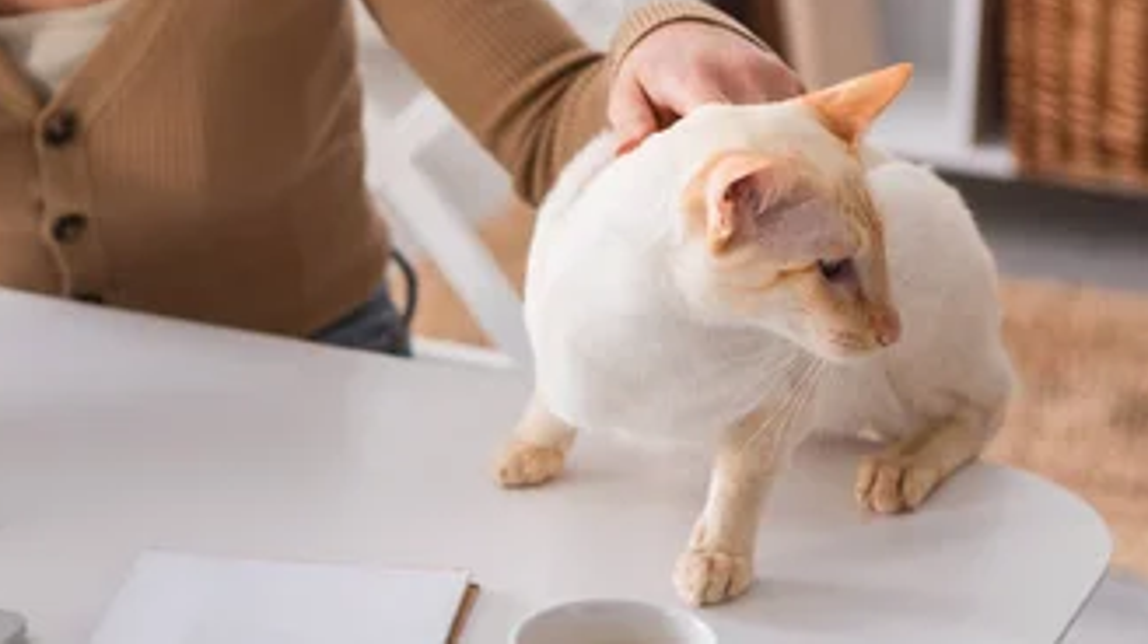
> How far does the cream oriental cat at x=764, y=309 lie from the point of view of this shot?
roughly 175 cm
